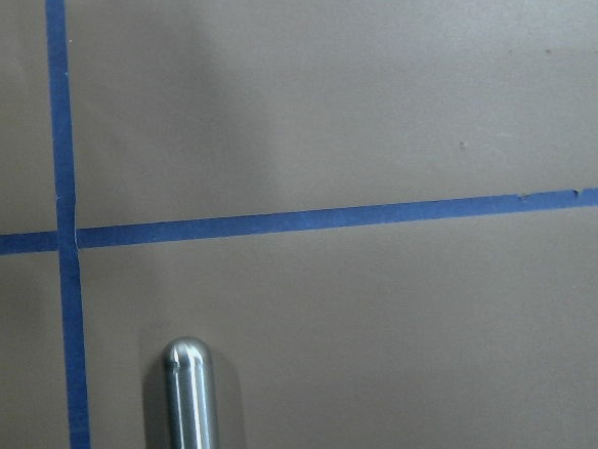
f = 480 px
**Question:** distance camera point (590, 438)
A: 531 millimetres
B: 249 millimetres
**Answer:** B

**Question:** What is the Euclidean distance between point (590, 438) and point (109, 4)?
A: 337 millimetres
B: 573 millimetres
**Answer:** A

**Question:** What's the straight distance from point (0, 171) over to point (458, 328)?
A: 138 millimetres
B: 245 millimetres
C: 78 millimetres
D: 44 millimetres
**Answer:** B

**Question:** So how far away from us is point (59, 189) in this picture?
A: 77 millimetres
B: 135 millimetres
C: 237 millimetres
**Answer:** C

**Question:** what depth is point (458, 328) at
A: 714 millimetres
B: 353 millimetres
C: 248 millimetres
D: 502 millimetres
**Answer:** C

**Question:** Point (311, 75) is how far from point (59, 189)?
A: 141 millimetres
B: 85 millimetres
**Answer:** A

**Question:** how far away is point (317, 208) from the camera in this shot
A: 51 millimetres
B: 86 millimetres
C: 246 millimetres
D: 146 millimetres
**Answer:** C

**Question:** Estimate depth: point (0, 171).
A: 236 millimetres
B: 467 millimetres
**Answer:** A

